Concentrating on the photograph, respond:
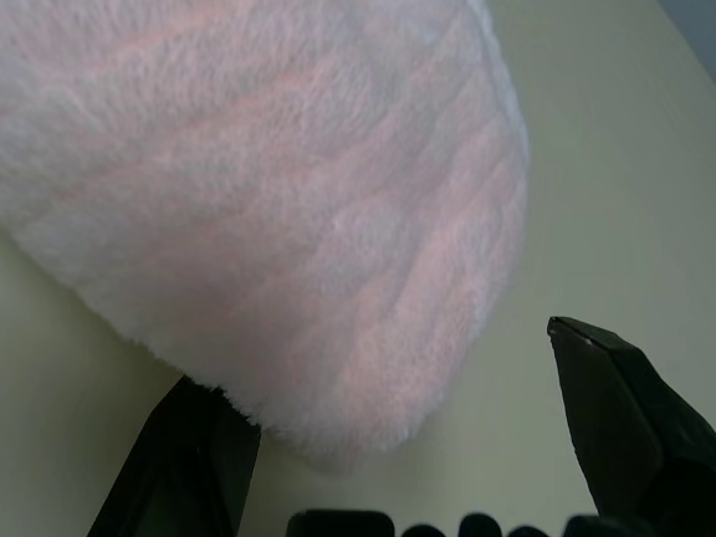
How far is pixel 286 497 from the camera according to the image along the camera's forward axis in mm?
141

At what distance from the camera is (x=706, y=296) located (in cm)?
39.2

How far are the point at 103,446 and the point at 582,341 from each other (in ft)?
0.382

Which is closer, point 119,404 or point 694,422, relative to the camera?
point 694,422

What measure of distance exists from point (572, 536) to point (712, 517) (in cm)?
2.5

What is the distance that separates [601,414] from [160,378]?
11.0 cm

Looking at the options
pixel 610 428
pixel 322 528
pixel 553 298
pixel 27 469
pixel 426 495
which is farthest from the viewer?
pixel 553 298

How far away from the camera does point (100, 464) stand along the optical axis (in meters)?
0.120

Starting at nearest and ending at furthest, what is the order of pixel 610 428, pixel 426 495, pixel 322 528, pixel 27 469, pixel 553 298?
pixel 322 528, pixel 610 428, pixel 27 469, pixel 426 495, pixel 553 298

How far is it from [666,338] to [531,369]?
15.8 centimetres

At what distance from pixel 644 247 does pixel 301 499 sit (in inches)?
12.83

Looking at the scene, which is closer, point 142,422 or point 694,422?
point 694,422

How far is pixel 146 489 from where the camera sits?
2.69 inches

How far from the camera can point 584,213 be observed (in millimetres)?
322

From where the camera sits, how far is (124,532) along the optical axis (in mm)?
63

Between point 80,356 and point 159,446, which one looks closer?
point 159,446

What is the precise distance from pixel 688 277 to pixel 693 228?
0.259ft

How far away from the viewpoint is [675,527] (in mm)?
72

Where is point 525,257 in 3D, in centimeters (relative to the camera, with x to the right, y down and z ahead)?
(9.0, -0.6, 26.1)

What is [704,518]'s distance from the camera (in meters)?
0.068

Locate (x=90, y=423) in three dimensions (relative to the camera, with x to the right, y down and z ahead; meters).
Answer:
(-0.067, 0.039, 0.122)

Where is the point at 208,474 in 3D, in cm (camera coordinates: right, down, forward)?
(-2.4, 3.3, 7.8)

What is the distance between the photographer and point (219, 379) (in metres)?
0.088
